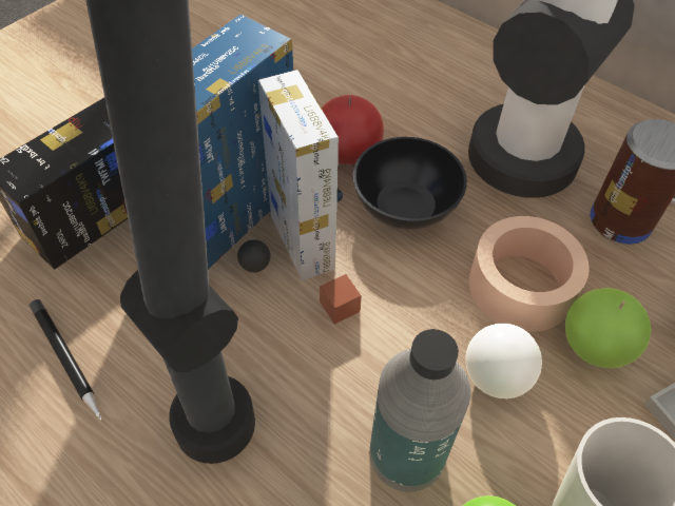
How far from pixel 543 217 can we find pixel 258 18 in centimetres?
48.3

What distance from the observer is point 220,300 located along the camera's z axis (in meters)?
0.441

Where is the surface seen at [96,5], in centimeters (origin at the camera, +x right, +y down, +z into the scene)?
(-9.4, -9.7, 27.0)

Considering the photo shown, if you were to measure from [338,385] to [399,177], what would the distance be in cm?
25.8

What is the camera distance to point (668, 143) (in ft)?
2.123

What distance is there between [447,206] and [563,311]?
0.165 meters

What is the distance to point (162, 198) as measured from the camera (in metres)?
0.345

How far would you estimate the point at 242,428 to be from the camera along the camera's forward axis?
56.7 centimetres

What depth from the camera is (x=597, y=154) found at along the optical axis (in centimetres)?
80.9

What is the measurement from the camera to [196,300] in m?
0.420

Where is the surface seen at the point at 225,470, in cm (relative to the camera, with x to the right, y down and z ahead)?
(-9.4, 18.3, 58.1)

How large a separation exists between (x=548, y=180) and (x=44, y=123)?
23.07 inches

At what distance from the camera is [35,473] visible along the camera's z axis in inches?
22.70

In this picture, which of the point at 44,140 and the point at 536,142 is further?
the point at 536,142

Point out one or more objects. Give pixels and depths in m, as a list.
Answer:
- bowl (409, 182): 0.771 m
- box (64, 186): 0.646 m
- ball (253, 255): 0.677 m

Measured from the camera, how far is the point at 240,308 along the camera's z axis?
0.676 m

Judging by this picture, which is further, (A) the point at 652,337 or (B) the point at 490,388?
(A) the point at 652,337
